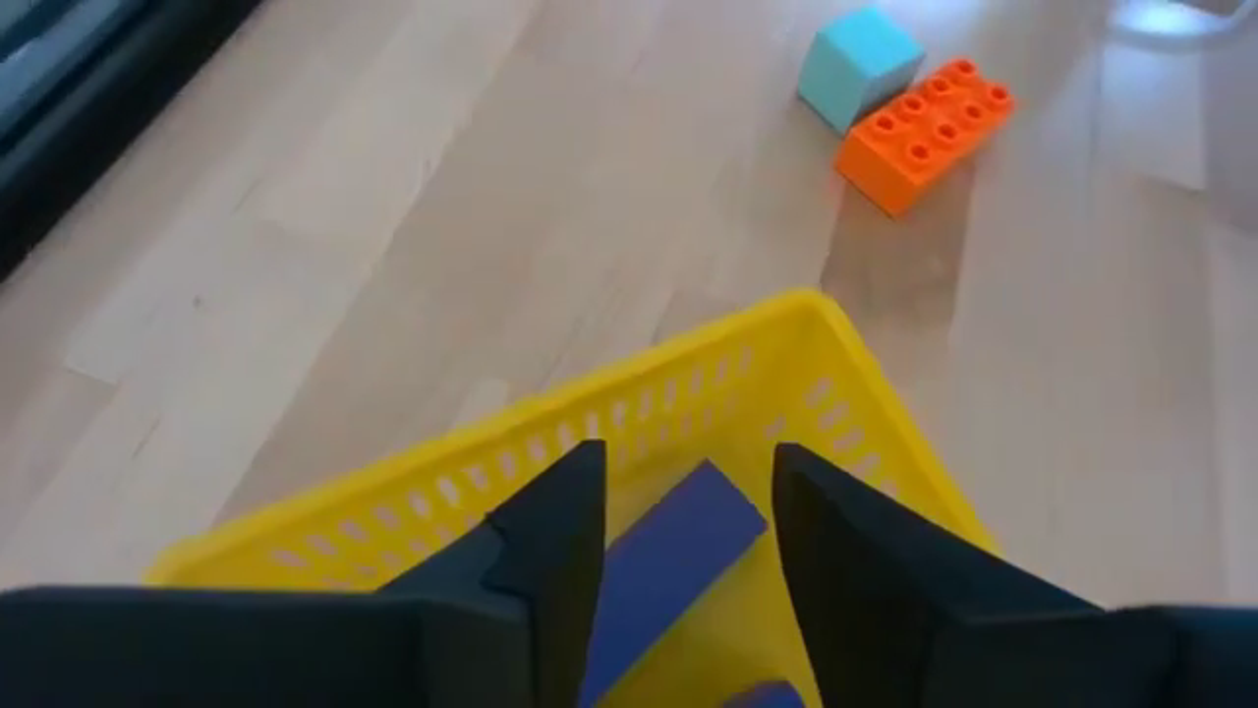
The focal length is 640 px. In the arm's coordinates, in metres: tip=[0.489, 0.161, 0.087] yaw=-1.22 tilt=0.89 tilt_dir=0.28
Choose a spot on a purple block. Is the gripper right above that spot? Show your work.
Purple block: at (675, 539)
Spot straight below the gripper: (655, 553)
Gap right in the image ≈ 0.005 m
Gap up in the image ≈ 0.003 m
Image right, in the arm's axes = (cos(yaw), sin(yaw)) = (cos(-1.22), sin(-1.22)) = (0.344, -0.939)
Image up, in the arm's axes = (-sin(yaw), cos(yaw)) = (0.939, 0.344)
Move = gap right × image right + gap up × image up = 0.005 × (0.344, -0.939) + 0.003 × (0.939, 0.344) = (0.005, -0.004) m
Goal = tip + move = (0.489, 0.161) + (0.005, -0.004) = (0.494, 0.157) m
Distance to move = √(0.005² + (-0.004)²) = 0.006 m
Lined up (within 0.02 m)? 0.006 < 0.02, so yes
